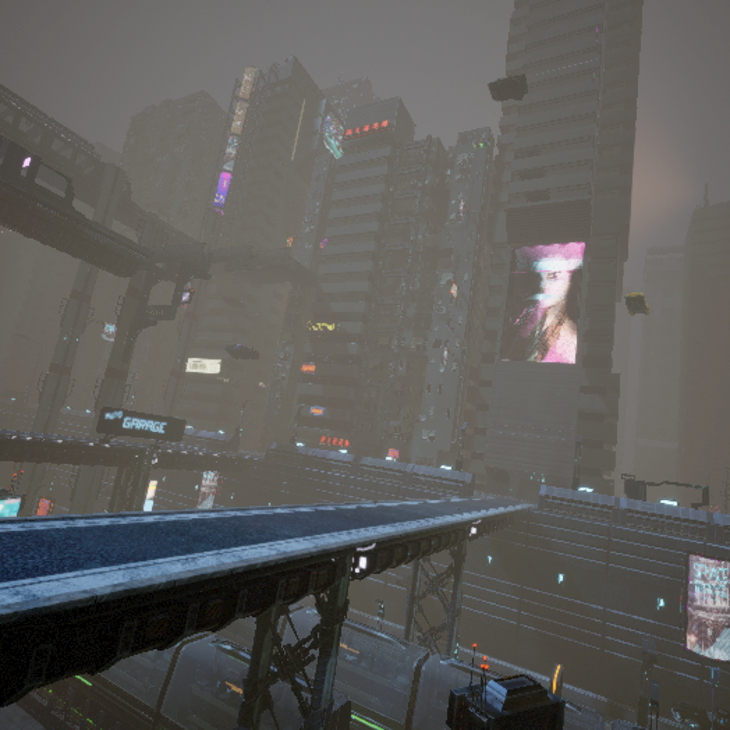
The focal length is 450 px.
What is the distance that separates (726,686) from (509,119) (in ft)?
215

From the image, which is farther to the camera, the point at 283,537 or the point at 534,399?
the point at 534,399

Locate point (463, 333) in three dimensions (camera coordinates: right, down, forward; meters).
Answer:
(12.62, -3.96, 56.45)

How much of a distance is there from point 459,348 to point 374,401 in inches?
531

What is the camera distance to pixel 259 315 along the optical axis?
80.2 metres

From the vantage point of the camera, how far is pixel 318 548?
10747 mm

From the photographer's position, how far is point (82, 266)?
182 feet

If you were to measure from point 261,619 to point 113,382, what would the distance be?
40.8 m

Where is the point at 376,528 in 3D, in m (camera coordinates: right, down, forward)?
(0.43, 5.54, 14.93)

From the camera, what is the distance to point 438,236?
6199 centimetres

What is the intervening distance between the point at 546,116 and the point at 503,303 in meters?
22.8

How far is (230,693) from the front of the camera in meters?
18.7

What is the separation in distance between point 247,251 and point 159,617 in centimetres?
5261

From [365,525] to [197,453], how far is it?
113 feet

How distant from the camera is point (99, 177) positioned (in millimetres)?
58270

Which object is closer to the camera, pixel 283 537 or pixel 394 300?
pixel 283 537

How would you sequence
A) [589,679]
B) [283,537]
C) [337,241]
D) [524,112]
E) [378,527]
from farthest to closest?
[337,241] > [524,112] > [589,679] > [378,527] > [283,537]

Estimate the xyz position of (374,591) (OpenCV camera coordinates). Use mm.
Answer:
(926, 21186, 41155)

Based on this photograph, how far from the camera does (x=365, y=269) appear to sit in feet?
206

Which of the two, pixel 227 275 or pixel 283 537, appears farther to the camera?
pixel 227 275

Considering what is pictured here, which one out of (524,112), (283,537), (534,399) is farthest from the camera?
(524,112)

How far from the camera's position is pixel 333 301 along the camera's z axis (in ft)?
212

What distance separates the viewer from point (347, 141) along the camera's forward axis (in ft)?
231
